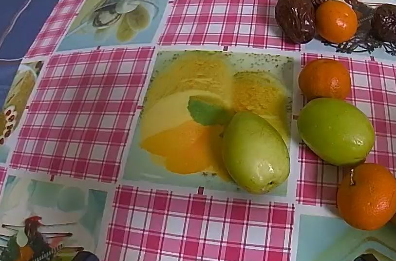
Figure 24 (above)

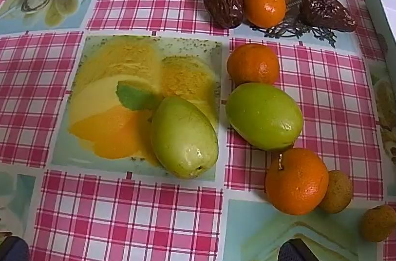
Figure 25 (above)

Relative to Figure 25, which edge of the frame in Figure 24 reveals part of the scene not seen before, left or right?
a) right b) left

b

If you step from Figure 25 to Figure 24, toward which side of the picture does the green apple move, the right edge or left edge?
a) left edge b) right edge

b

